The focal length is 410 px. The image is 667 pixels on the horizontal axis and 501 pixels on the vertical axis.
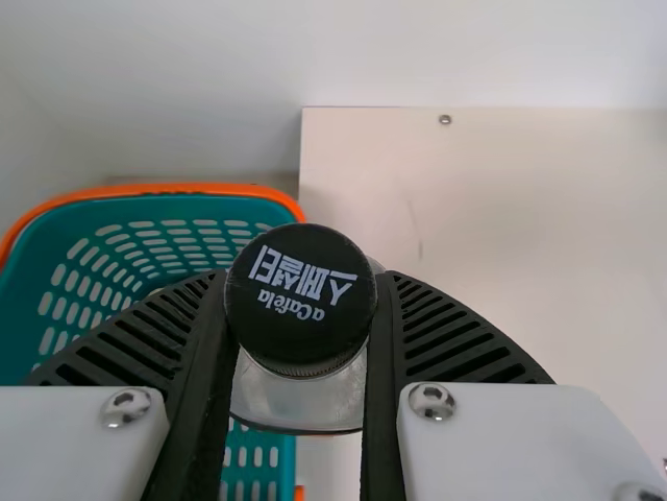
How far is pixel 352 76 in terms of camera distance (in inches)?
17.60

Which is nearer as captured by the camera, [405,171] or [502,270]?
[502,270]

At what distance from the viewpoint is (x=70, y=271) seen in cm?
41.2

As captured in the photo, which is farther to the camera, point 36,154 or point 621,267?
point 36,154

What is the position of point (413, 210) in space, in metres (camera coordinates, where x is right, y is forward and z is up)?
(0.085, 0.435, 0.036)

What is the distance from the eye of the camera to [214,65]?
1.421ft

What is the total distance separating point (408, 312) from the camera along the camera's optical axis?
0.338ft

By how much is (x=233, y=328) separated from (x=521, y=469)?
0.069m

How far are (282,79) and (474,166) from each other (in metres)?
0.236

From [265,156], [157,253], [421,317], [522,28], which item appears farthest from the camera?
[265,156]

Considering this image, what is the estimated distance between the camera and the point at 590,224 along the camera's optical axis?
42.6cm

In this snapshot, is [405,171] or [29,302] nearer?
[29,302]

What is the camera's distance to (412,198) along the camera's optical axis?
0.441 metres

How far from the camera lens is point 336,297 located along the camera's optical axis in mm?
104

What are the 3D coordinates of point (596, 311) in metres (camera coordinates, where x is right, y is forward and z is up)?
(0.254, 0.389, -0.065)

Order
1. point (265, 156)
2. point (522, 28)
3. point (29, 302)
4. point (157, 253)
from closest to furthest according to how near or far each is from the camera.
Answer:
point (29, 302) → point (522, 28) → point (157, 253) → point (265, 156)

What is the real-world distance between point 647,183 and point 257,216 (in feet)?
1.403

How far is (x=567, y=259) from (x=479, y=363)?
0.386 metres

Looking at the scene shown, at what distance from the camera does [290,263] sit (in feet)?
0.354

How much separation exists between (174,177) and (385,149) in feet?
1.101

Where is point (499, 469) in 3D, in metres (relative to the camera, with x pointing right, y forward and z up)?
(0.024, 0.057, -0.032)

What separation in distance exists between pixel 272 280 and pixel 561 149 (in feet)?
1.535

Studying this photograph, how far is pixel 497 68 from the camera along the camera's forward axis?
43.5cm
